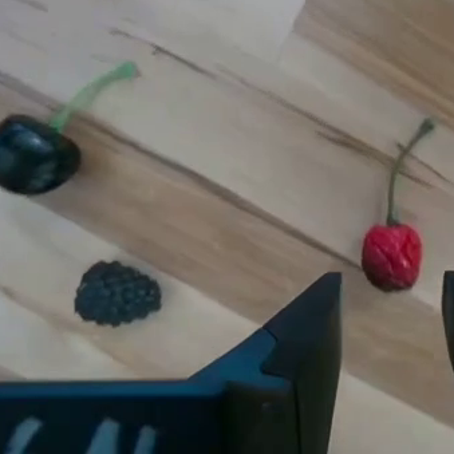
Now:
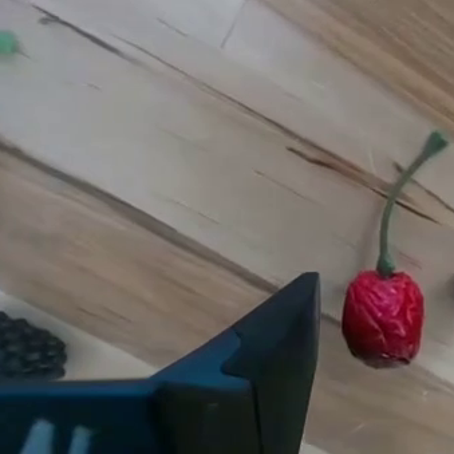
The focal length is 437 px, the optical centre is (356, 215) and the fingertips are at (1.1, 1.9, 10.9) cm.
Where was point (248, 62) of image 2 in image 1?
[293, 73]
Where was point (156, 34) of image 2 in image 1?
[231, 56]
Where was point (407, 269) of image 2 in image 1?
[408, 221]
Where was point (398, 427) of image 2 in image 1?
[407, 352]
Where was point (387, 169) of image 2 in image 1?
[391, 146]
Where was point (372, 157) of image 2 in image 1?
[379, 138]
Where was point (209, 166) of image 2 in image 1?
[263, 148]
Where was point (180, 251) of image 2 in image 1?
[243, 212]
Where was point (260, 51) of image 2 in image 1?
[301, 65]
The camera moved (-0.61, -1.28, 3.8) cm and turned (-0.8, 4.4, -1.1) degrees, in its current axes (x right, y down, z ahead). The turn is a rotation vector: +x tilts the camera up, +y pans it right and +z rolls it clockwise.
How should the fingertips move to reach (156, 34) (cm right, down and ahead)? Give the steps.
Same point in image 1: (231, 56)
Lens distortion: small
Corrected for the turn = (231, 56) rotated by (0.8, -4.4, 1.1) degrees = (196, 42)
Parallax in x = 196 − 156 = 40 px
Pixels from centre = 196 − 356 = -160 px
Depth = (focal length × move right − pixels from centre × move ahead) ÷ parallax = (437 × (-0.61) − (-160) × 3.8) ÷ 40 = (-266.57 − (-608)) ÷ 40 = 341.43 ÷ 40 = 8.5 cm
Right of the camera = (x − centre x) × depth ÷ focal length = (156 − 356) × 8.5 ÷ 437 = -3.9 cm
Down from the camera = (y − centre y) × depth ÷ focal length = (34 − 215) × 8.5 ÷ 437 = -3.5 cm
From the fingertips = (right, down, depth) − fingertips = (-3.9, -3.5, 8.5) − (1.1, 1.9, 10.9) = (-5.0, -5.4, -2.4) cm
Would closing now pinch that exact spot? no
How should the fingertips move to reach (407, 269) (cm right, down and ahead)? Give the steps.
Same point in image 1: (408, 221)
Lens distortion: small
Corrected for the turn = (408, 221) rotated by (0.8, -4.4, 1.1) degrees = (374, 216)
Parallax in y = 216 − 269 = -53 px
Pixels from centre = 216 − 215 = 1 px
Depth = (focal length × move down − pixels from centre × move ahead) ÷ parallax = (437 × (-1.28) − 1 × 3.8) ÷ (-53) = (-559.36 − 3.8) ÷ (-53) = -563.16 ÷ (-53) = 10.6 cm
Right of the camera = (x − centre x) × depth ÷ focal length = (407 − 356) × 10.6 ÷ 437 = 1.2 cm
Down from the camera = (y − centre y) × depth ÷ focal length = (269 − 215) × 10.6 ÷ 437 = 1.3 cm
From the fingertips = (right, down, depth) − fingertips = (1.2, 1.3, 10.6) − (1.1, 1.9, 10.9) = (0.1, -0.6, -0.3) cm
Would closing now pinch that exact spot? yes
